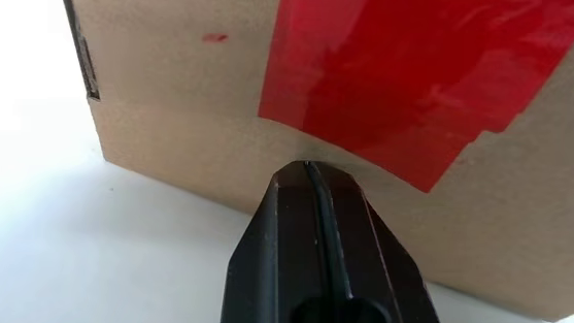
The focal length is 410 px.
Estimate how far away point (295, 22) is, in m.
0.071
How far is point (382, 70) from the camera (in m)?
0.072
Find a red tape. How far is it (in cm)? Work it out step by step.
Pixel: (434, 35)
Endpoints: (271, 46), (571, 46)
Apparent span = 571 - 271 = 300 px
Actual span ~ 4.8 cm
Depth = focal length * actual span / apparent span = 410 * 4.8 / 300 = 6.6 cm
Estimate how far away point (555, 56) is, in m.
0.063
